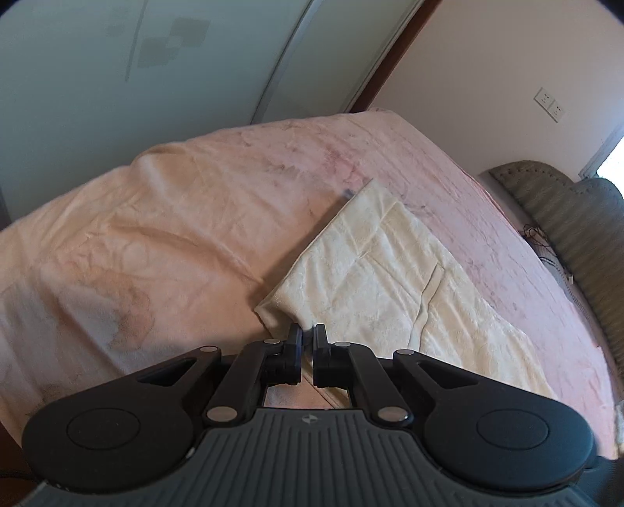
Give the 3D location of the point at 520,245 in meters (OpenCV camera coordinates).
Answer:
(0.553, -0.045, 0.614)

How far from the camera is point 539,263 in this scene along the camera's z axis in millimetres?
652

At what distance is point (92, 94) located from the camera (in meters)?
0.352

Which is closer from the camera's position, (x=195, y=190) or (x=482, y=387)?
(x=482, y=387)

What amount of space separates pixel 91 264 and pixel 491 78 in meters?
1.691

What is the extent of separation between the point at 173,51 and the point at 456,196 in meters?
0.653

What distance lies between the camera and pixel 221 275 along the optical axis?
0.181 metres

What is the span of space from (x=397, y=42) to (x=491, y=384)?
169.7 cm

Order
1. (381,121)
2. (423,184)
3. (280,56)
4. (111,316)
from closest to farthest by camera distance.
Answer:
(111,316)
(423,184)
(381,121)
(280,56)

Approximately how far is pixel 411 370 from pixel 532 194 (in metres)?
1.611

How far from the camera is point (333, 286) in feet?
0.650

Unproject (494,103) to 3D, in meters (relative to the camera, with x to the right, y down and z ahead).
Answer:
(0.953, -0.821, 1.099)

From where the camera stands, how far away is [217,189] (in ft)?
0.699

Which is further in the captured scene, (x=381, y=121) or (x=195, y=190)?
(x=381, y=121)

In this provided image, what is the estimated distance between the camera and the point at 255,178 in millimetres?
244

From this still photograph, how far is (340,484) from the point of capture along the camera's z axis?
41 millimetres

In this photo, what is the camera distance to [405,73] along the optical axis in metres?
1.277
